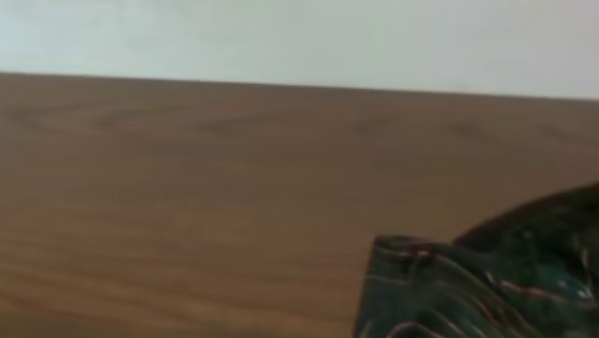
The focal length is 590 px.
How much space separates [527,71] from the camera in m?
0.596

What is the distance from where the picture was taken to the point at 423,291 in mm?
356

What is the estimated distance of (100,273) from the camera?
1.185 feet

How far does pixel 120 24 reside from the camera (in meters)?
0.604

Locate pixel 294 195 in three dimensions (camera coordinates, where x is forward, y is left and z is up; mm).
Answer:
(444, 4, -20)

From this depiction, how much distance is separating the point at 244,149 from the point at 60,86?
24.2 centimetres

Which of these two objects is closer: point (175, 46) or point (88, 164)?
point (88, 164)

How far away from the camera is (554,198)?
44.6 cm

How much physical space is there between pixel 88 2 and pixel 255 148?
255 mm

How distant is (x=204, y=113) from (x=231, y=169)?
0.106 m

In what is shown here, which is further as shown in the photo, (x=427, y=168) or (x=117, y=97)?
(x=117, y=97)

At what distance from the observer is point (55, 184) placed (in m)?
0.446

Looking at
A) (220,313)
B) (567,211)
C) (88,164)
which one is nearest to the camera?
(220,313)

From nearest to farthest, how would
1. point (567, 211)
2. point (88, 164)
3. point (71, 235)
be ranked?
point (71, 235) → point (567, 211) → point (88, 164)

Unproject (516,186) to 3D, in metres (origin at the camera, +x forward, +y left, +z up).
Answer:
(0.464, -0.164, -0.013)

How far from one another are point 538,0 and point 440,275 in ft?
1.054

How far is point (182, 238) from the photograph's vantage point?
0.394m

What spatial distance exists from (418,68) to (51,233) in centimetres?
38.5

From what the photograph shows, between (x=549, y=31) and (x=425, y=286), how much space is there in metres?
0.333

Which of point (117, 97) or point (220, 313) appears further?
point (117, 97)

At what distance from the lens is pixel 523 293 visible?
14.18 inches

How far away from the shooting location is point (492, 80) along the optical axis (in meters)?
0.603

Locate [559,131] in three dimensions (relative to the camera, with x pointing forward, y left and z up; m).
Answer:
(0.544, -0.231, 0.033)
